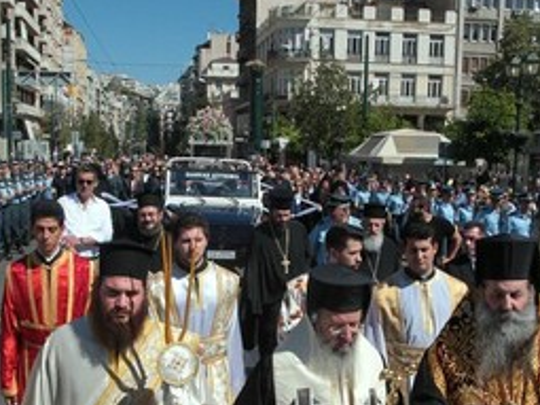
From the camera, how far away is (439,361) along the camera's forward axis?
3.96 m

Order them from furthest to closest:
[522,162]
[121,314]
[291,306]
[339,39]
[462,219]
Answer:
[339,39] > [522,162] > [462,219] > [291,306] > [121,314]

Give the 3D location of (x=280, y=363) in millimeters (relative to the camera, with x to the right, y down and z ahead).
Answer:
(43, 647, 3618)

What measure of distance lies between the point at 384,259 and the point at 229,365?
116 inches

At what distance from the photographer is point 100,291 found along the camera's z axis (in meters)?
3.73

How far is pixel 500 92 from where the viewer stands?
43.8m

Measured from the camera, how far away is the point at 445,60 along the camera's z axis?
7735cm

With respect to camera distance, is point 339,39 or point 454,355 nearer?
point 454,355

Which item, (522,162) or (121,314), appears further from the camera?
(522,162)

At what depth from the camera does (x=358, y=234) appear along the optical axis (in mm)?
6344

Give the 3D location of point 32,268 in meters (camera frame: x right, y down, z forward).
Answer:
(-1.58, 0.44, 6.07)

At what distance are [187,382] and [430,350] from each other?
116 centimetres

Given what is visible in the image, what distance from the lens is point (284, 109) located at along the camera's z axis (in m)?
76.6

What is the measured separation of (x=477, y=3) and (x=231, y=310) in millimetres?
74918

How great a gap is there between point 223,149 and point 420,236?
3920cm

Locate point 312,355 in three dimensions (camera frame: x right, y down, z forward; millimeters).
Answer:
(171, 616, 3641)

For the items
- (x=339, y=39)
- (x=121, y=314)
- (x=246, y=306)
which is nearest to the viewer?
(x=121, y=314)

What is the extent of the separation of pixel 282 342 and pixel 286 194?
542 cm

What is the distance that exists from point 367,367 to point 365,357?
45mm

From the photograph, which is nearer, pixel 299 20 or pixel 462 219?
pixel 462 219

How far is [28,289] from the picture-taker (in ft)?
19.7

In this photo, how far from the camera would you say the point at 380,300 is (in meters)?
6.12

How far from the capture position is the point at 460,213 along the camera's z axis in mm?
16928
